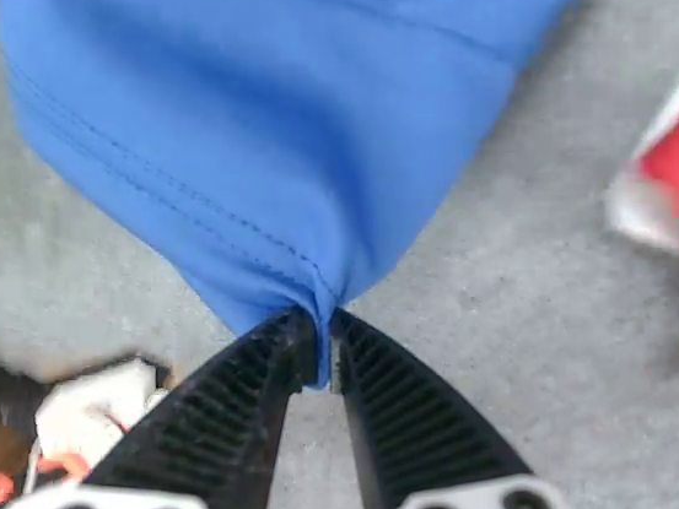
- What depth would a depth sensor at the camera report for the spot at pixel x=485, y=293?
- approximately 0.228 meters
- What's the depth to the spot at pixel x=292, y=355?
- approximately 0.121 meters
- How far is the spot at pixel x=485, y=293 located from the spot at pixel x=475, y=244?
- approximately 0.023 meters
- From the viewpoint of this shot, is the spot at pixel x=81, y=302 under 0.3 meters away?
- yes
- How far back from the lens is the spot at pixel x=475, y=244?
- approximately 0.218 meters
